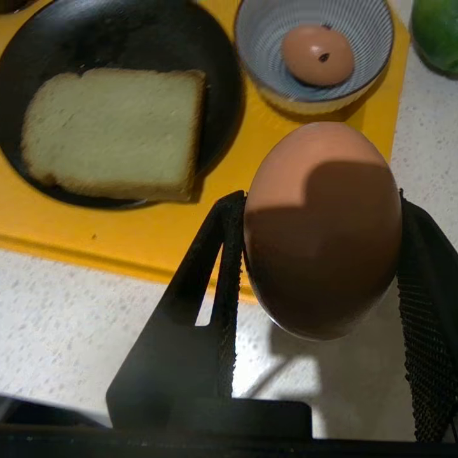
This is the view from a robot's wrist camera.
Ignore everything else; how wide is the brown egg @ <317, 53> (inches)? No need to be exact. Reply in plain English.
I'd put it at 2 inches.
